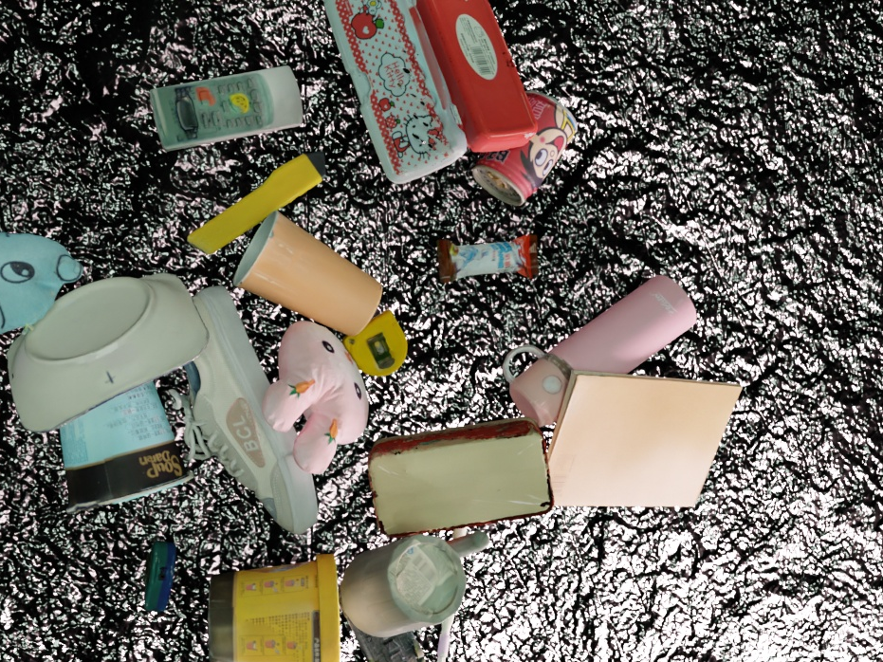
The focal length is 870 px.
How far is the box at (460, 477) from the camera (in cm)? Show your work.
Opposite edges: (371, 491), (546, 463)
Physical size across the line of sight: about 16.8 cm
Apparent size = sqrt((546 - 371)^2 + (491 - 463)^2) = 177 px
Distance = focal length * physical size / apparent size = 870 * 16.8 / 177 = 82.6 cm
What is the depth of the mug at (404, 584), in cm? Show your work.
Opposite edges: (341, 581), (488, 544)
Physical size across the line of sight: about 14.2 cm
Apparent size = sqrt((488 - 341)^2 + (581 - 544)^2) = 152 px
Distance = focal length * physical size / apparent size = 870 * 14.2 / 152 = 81.3 cm
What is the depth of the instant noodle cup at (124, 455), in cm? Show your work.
Opposite edges: (63, 466), (173, 431)
Physical size across the line of sight: about 10.1 cm
Apparent size = sqrt((173 - 63)^2 + (466 - 431)^2) = 115 px
Distance = focal length * physical size / apparent size = 870 * 10.1 / 115 = 76.4 cm
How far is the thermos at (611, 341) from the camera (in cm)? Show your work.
Opposite edges: (513, 402), (682, 288)
Physical size across the line of sight: about 20.8 cm
Apparent size = sqrt((682 - 513)^2 + (402 - 288)^2) = 204 px
Distance = focal length * physical size / apparent size = 870 * 20.8 / 204 = 88.7 cm
